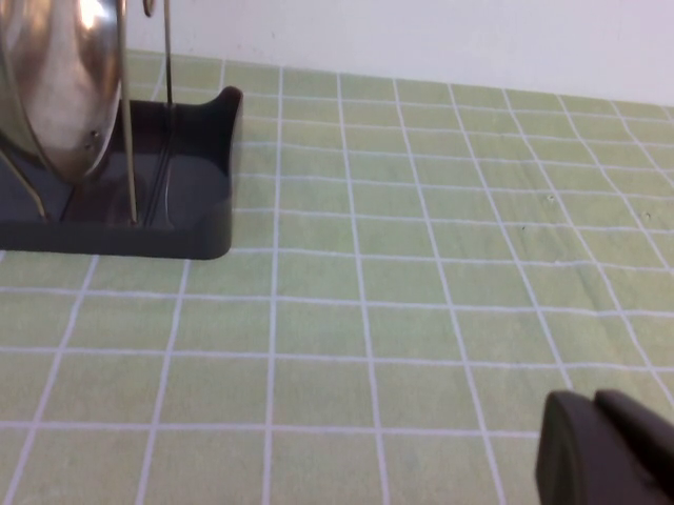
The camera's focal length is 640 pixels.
From the viewpoint of this photo, the surface at x=271, y=461 is 277 mm away.
Measured from the camera, the surface at x=23, y=432 is 272 mm away.
The surface at x=487, y=258 appears at a camera distance of 402 mm.
